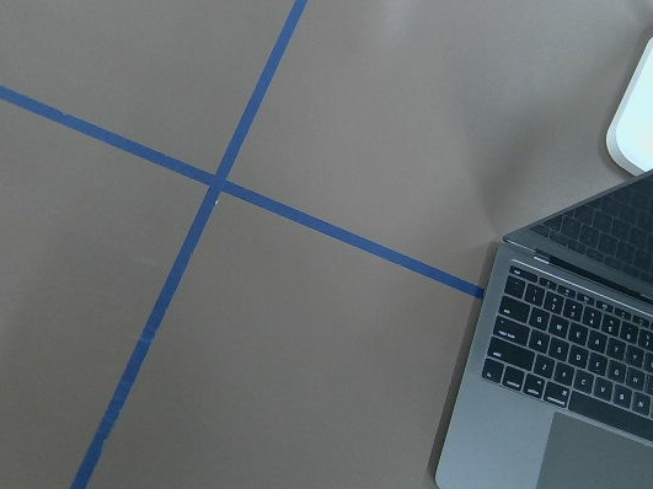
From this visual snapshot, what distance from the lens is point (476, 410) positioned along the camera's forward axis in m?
0.472

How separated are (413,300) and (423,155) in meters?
0.131

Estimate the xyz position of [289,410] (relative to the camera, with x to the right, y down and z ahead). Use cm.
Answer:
(-2.9, 13.1, 45.3)

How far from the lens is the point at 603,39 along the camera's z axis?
567 mm

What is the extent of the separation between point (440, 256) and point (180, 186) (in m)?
0.229

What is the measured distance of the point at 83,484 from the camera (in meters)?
0.419

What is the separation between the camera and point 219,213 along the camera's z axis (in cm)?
46.9

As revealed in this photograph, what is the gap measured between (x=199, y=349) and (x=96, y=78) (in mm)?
239

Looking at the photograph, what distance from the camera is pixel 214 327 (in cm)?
45.3

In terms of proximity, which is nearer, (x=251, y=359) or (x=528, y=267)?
(x=251, y=359)

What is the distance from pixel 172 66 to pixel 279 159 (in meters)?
0.120

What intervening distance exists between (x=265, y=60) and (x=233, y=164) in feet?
0.327

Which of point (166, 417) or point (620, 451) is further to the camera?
point (620, 451)

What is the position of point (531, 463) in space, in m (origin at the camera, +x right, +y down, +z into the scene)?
(0.168, 0.180, 0.472)

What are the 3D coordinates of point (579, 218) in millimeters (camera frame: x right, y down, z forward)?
(184, -19, 413)

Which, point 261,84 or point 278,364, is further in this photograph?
point 261,84

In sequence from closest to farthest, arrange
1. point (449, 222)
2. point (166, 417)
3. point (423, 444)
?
point (166, 417) < point (423, 444) < point (449, 222)

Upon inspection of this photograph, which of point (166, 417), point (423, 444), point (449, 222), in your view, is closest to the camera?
point (166, 417)

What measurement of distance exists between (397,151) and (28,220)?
1.008ft

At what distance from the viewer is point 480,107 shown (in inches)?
20.80

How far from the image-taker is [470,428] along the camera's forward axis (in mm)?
469

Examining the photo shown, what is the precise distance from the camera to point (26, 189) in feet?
1.462

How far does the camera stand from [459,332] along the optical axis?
488 millimetres
